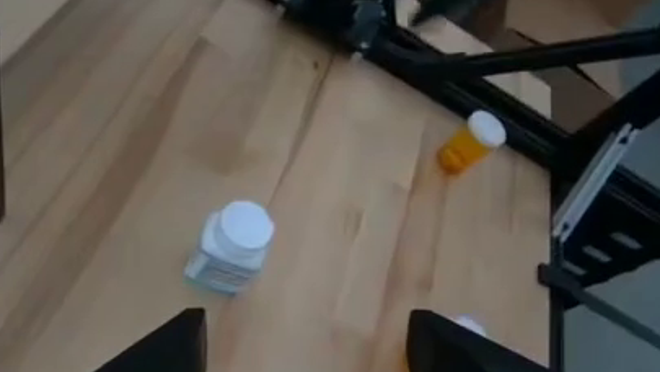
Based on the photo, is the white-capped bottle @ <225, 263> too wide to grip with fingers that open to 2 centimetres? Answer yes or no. Yes.
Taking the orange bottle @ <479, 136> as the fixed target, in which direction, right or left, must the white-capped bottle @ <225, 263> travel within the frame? right
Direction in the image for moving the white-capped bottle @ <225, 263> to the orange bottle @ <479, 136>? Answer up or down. up
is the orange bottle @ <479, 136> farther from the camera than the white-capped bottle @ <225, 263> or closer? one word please farther
